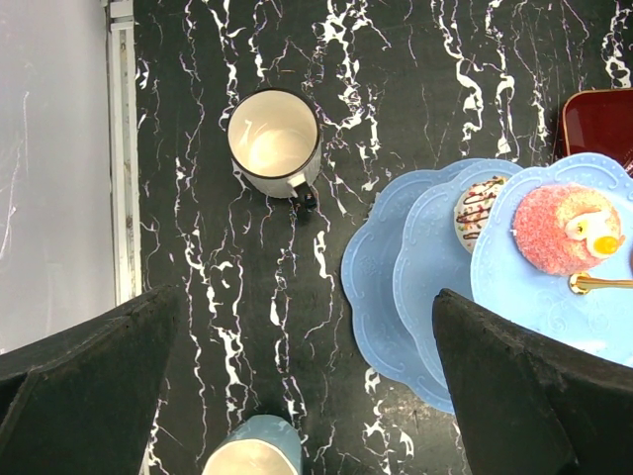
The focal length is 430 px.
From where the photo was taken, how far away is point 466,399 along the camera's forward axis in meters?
0.12

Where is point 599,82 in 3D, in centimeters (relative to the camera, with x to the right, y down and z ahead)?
(32.5, -17.7, 49.0)

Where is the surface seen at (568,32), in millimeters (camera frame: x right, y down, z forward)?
(294, -239, 499)

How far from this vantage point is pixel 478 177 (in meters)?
0.36

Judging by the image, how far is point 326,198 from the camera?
19.07 inches

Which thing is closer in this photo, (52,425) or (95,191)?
(52,425)

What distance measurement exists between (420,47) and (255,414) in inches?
18.00

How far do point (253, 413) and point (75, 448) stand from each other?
40.2 cm

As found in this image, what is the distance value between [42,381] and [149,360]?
5.1 cm

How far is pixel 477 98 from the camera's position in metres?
0.49

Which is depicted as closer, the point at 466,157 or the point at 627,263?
the point at 627,263

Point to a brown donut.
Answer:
[476, 213]

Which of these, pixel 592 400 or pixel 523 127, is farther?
pixel 523 127

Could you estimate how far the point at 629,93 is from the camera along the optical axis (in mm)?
475

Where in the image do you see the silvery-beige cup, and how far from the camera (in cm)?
(273,143), 43.3 cm

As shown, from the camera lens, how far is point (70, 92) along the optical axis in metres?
0.47

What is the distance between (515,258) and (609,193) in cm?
7.4

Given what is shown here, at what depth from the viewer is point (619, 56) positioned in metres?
0.49

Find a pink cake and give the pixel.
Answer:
[567, 228]

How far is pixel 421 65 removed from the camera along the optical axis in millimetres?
501
